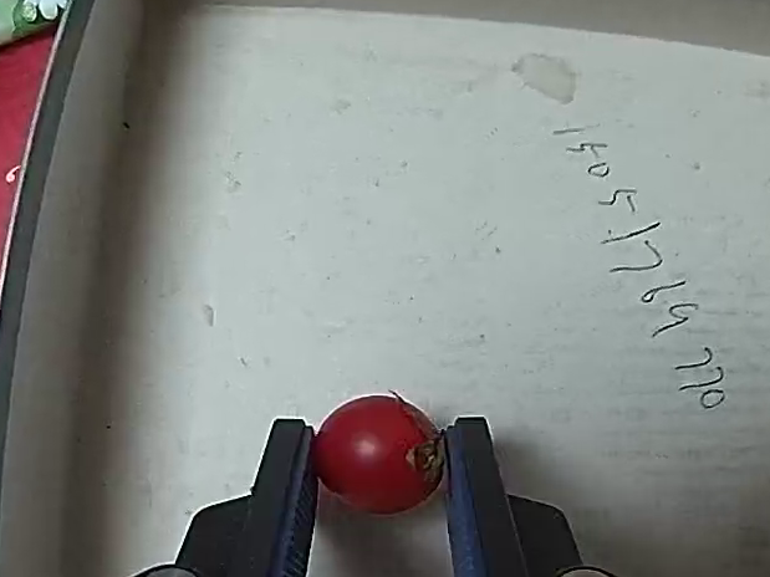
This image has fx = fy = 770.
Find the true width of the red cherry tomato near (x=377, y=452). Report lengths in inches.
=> 0.8 in
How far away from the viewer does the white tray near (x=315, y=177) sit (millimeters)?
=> 150 mm
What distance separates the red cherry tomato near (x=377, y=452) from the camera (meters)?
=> 0.113 m
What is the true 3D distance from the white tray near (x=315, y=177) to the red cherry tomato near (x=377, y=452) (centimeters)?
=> 5.9 cm
